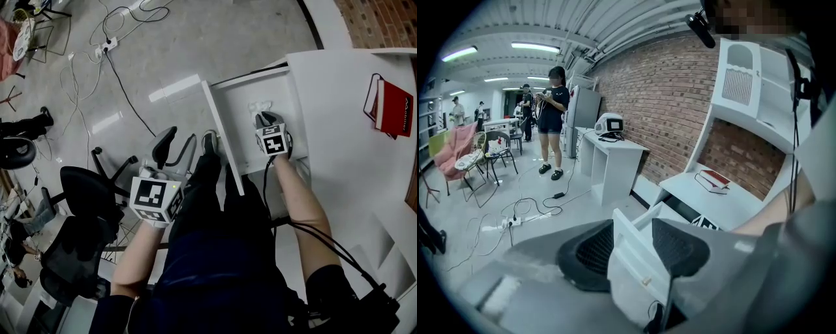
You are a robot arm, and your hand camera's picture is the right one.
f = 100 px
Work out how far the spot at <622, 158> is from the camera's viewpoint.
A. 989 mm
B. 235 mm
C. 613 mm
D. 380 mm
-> A
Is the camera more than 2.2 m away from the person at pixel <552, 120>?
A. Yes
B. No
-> B
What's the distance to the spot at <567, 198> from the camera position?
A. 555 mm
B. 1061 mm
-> B
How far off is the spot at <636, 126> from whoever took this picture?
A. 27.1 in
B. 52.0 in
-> B
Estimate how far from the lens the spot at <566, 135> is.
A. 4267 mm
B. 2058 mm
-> B
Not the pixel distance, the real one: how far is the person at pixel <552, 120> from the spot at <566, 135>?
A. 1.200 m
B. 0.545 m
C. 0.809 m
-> A
